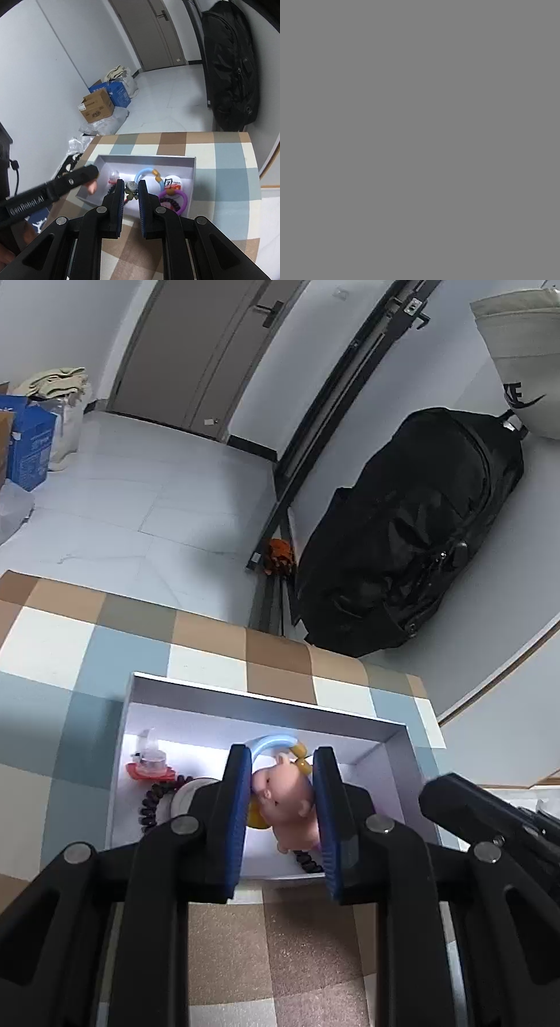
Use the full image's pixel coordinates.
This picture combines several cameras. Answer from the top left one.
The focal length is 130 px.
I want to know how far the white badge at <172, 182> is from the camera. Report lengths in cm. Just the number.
21.2
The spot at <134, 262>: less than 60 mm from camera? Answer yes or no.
no
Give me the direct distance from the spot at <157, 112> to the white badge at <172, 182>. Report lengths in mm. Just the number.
1027
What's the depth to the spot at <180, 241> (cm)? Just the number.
4.8
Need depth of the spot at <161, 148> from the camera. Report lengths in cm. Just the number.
29.2
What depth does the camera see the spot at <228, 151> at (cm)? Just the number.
22.0
